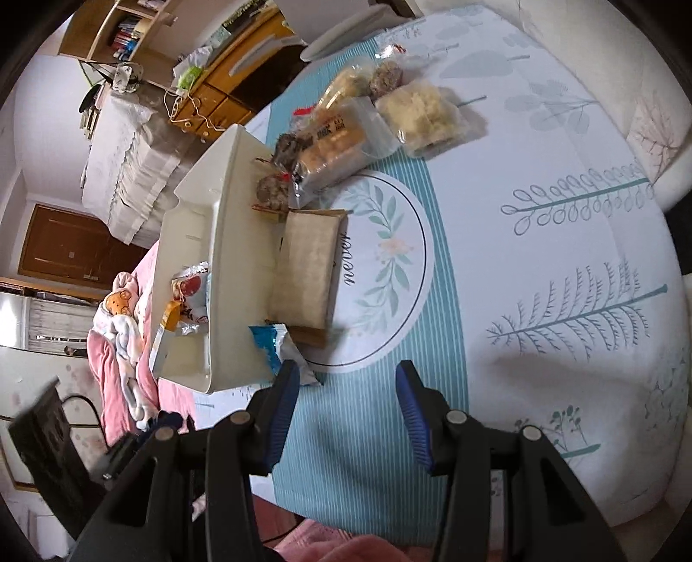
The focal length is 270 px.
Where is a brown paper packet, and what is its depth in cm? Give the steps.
Location: (309, 268)
Edge pixels: (297, 327), (318, 210)
Span in pixels = sqrt((318 - 297)^2 + (327 - 210)^2) = 119 px
Real span ≈ 11.6 cm
Depth = focal length * real span / span in pixels = 270 * 11.6 / 119 = 26.3 cm
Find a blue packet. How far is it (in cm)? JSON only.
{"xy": [277, 348], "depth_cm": 22.0}
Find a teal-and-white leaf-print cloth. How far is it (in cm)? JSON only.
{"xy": [562, 216], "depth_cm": 14.1}
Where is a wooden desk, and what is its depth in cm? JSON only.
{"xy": [225, 87], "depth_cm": 83.1}
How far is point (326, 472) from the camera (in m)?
0.23
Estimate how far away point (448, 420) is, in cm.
7.5
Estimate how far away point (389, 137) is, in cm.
20.4
